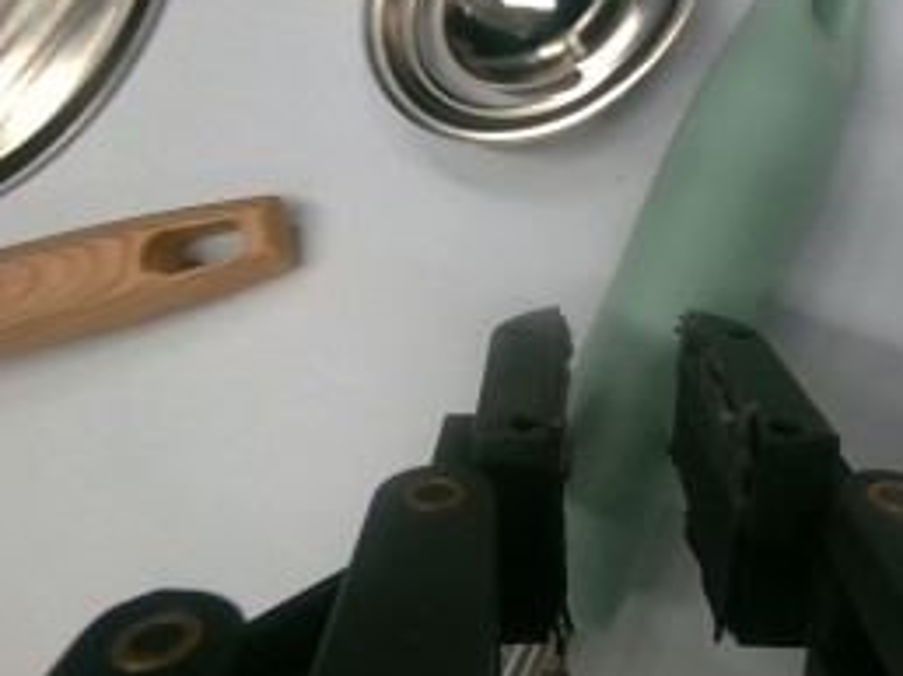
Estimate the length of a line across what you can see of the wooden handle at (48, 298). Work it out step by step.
Actual span ~ 2.2 cm
Opposite edges: (35, 243), (59, 342)
Span in the image = sqrt((59 - 35)**2 + (342 - 243)**2) = 102 px
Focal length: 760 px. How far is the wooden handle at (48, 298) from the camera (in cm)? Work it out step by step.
Distance = focal length * actual span / span in the image = 760 * 2.2 / 102 = 16.4 cm
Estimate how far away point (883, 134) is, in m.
0.136
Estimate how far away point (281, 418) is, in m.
0.159
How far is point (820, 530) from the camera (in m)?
0.073
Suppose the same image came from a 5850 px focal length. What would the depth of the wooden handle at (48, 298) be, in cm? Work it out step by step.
Distance = focal length * actual span / span in the image = 5850 * 2.2 / 102 = 126.2 cm
